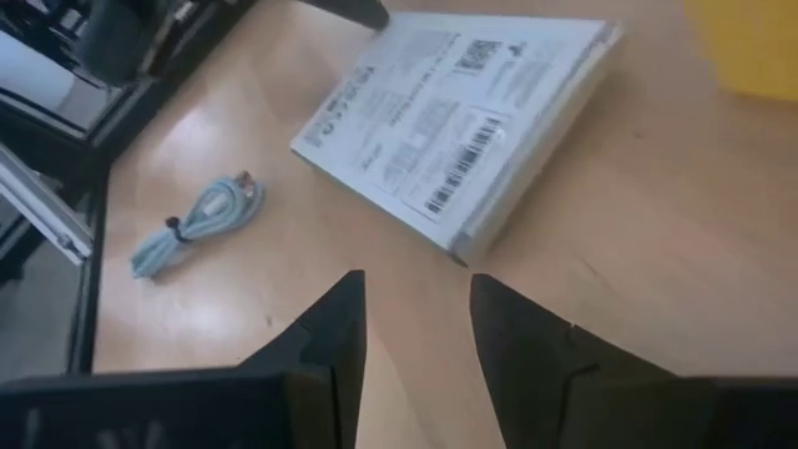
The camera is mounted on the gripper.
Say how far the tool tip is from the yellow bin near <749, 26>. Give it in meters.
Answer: The yellow bin near <749, 26> is 0.090 m away.
